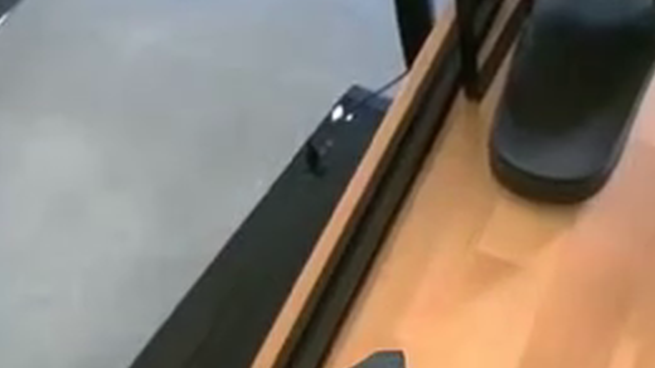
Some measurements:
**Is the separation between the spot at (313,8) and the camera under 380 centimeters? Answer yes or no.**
yes

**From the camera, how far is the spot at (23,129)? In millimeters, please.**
About 1734 millimeters.

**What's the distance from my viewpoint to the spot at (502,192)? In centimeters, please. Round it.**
It's about 49 centimeters away.

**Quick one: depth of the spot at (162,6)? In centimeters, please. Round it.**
Roughly 187 centimeters.

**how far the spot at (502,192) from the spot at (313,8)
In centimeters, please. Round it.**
Around 136 centimeters.

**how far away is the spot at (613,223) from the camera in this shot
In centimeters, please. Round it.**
The spot at (613,223) sits about 47 centimeters away.

